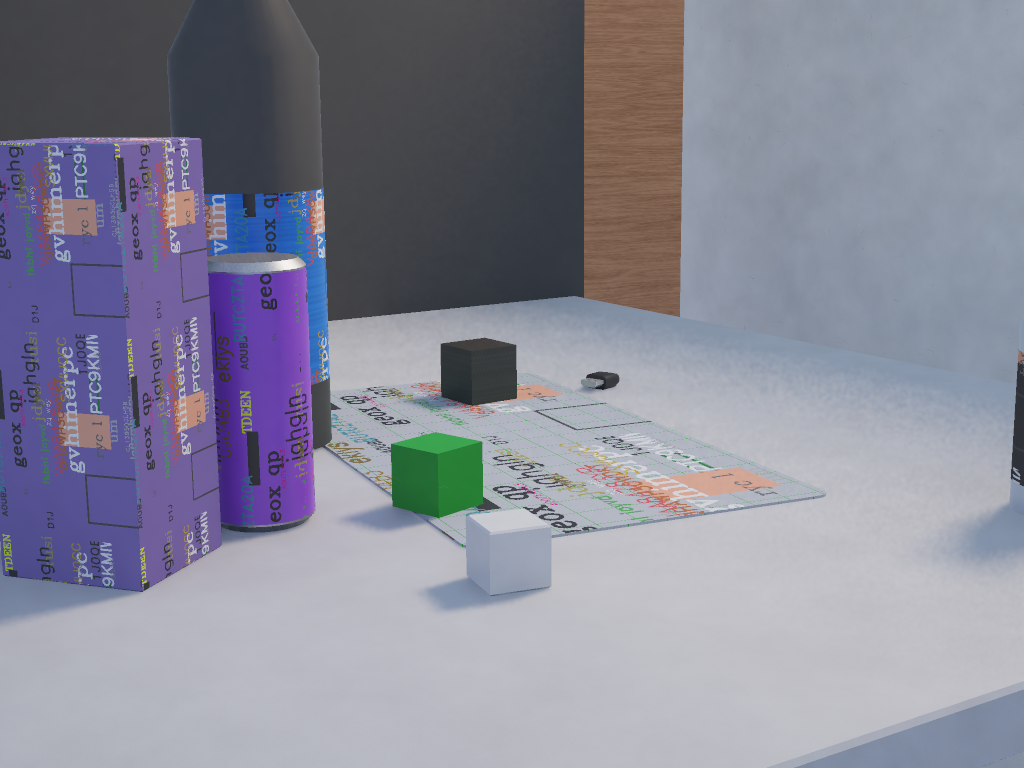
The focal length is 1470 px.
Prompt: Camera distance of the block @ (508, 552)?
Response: Estimated at 63.1 cm.

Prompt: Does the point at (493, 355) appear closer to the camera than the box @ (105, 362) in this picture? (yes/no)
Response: no

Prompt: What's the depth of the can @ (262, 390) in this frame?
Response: About 70.8 cm from the camera.

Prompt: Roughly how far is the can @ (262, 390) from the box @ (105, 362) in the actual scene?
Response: About 10.0 cm, straight-line.

